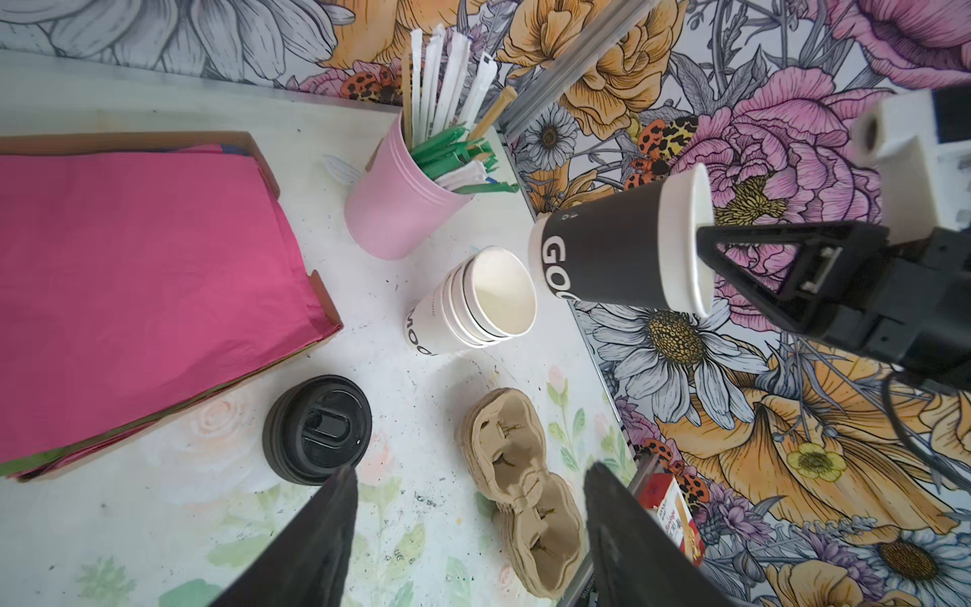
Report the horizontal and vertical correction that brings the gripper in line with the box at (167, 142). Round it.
0.27 m to the left, 0.06 m up
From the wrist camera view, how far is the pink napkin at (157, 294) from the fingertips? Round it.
0.31 m
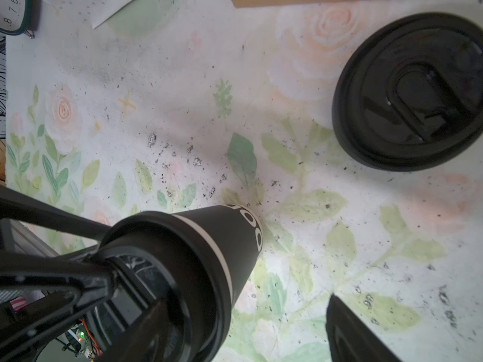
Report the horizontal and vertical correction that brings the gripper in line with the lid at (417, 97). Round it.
0.10 m to the right, 0.08 m up
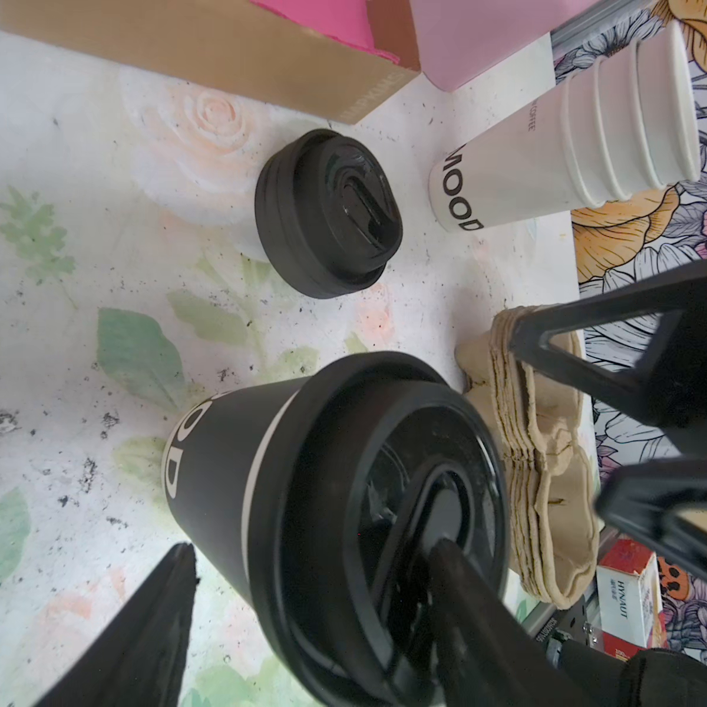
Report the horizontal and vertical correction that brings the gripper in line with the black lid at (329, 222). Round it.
0.01 m to the right, 0.05 m up
